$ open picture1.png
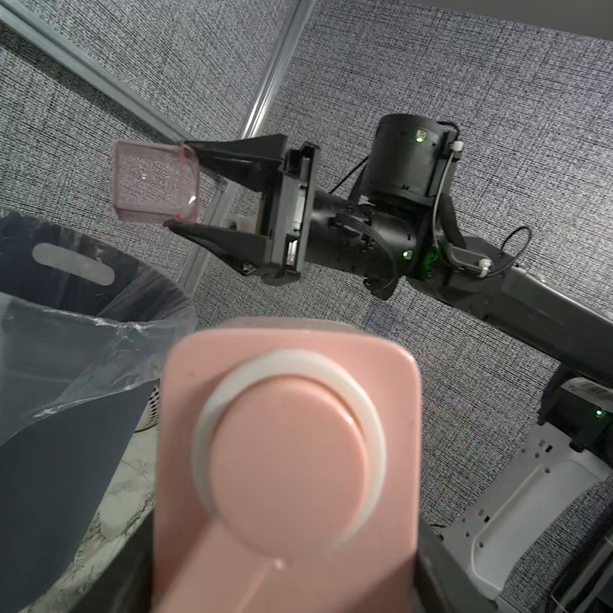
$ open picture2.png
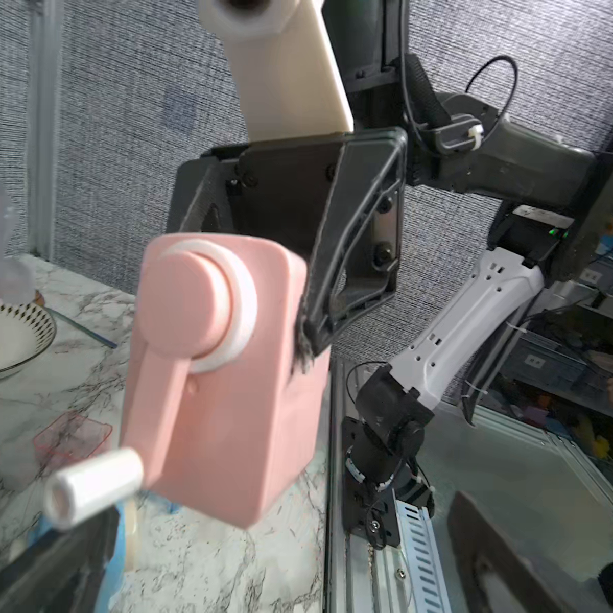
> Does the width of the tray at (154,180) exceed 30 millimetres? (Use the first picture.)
yes
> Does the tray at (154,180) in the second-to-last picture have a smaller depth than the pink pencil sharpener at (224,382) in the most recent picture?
no
